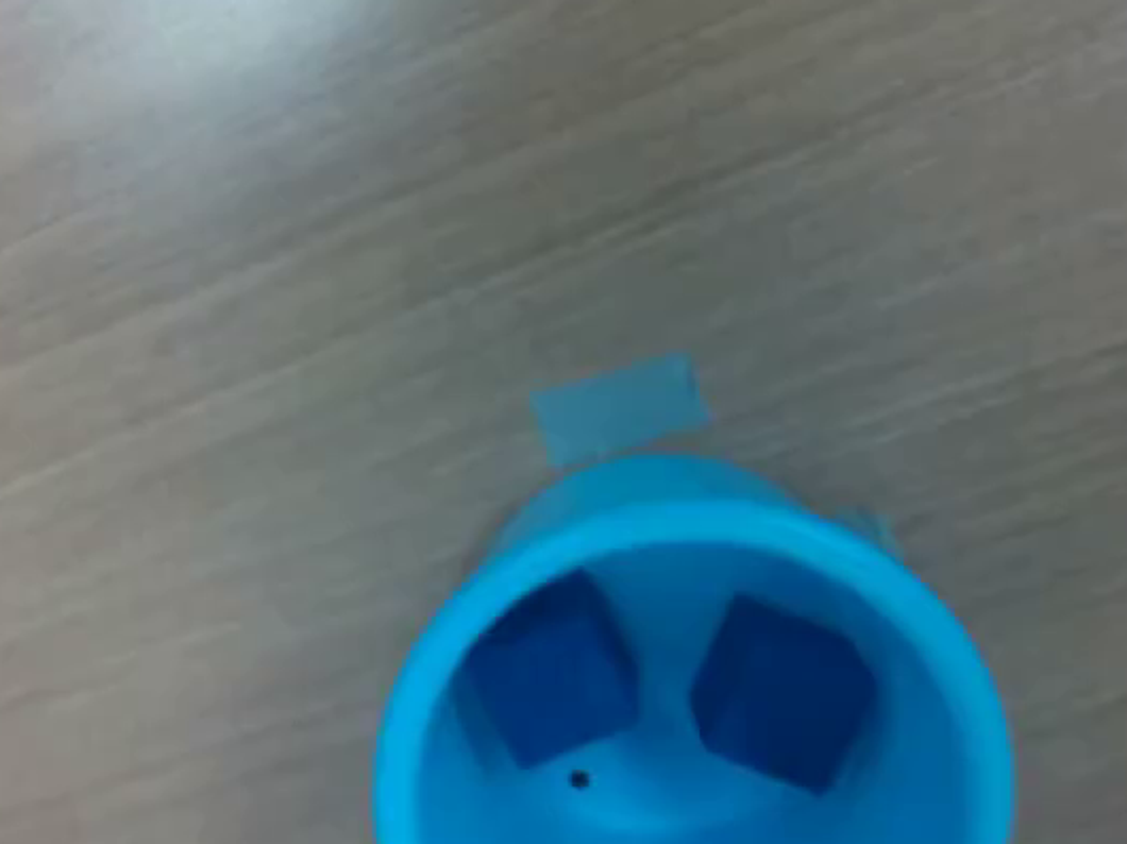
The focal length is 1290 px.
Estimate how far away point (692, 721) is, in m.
0.278
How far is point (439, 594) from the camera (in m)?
0.276
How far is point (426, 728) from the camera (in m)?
0.211
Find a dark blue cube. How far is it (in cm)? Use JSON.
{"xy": [781, 696], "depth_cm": 24.9}
